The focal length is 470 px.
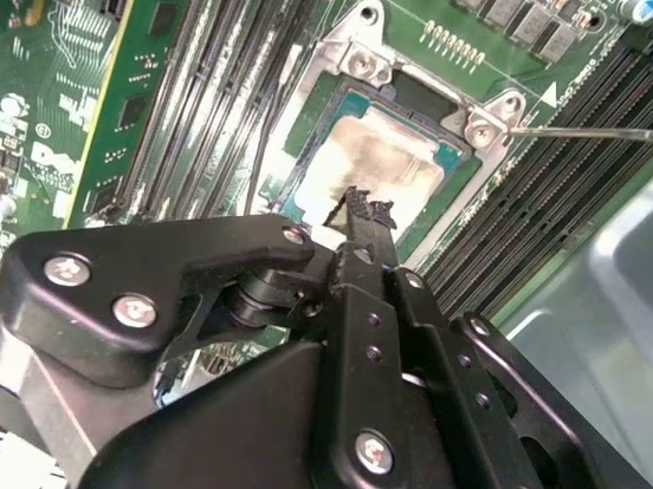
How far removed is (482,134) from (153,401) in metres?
0.133

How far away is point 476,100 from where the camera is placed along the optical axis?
0.512 ft

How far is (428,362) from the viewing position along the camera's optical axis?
0.310 ft

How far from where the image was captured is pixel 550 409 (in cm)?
9.8

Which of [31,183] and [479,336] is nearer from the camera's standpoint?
[479,336]

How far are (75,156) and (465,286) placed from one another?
16.1 centimetres

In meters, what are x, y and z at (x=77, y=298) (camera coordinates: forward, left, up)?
(0.065, 0.035, -0.008)

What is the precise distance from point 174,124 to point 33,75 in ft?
0.159

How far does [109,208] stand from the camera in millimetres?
170

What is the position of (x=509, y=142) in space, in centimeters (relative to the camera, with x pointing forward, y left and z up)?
(16.1, -6.3, 3.5)

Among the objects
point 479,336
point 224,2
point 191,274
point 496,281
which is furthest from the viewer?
point 496,281

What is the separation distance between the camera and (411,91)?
0.153 m

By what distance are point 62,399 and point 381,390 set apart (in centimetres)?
4.6

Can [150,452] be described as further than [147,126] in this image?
No

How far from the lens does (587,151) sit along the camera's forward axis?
0.541 ft

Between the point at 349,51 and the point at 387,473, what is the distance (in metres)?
0.124

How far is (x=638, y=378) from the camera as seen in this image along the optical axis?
14.6cm

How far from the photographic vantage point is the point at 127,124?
0.480 ft

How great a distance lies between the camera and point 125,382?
67mm

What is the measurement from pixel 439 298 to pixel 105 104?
14.3cm

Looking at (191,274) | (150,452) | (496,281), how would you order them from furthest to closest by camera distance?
1. (496,281)
2. (191,274)
3. (150,452)

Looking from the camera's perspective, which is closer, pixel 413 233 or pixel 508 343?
pixel 508 343

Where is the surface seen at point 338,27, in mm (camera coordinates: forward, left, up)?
(145, -4, 67)
